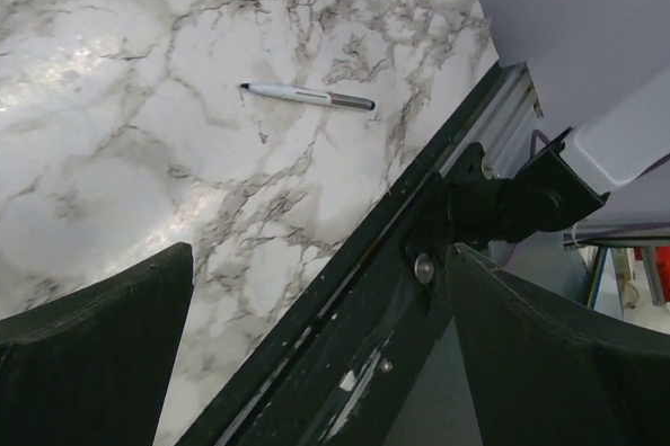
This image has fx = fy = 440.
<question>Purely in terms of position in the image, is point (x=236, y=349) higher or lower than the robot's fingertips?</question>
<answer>lower</answer>
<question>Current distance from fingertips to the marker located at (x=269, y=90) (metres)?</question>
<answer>0.188</answer>
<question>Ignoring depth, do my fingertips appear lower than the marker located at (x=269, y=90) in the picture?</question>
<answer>yes</answer>
